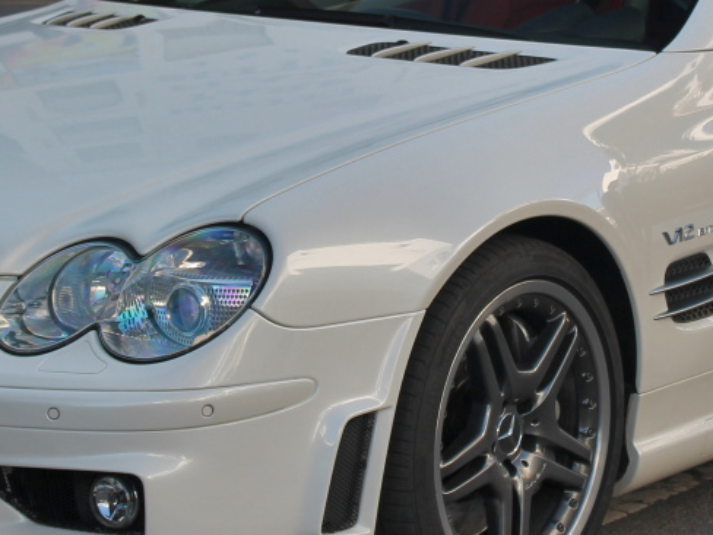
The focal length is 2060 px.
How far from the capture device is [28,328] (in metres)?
3.27

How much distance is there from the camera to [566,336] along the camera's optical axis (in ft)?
12.3

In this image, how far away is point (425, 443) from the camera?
11.4ft

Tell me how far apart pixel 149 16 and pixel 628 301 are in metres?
1.41

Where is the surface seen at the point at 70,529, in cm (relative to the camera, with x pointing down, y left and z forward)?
(42, 46, 330)

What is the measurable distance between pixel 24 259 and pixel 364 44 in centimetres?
114

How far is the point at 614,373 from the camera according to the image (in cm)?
385

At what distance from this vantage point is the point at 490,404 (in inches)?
142

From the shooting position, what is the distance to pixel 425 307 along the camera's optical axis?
3.44 metres

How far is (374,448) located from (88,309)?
523mm

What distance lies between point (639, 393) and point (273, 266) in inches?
37.4

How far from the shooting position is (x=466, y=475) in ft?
11.9

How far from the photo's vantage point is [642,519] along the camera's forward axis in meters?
4.36

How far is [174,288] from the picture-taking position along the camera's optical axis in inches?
129

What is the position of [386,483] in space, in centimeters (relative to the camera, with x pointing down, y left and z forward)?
(36, -5, 344)

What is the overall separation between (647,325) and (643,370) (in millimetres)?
87

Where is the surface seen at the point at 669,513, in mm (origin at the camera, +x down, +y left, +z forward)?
(527, -671, 4399)
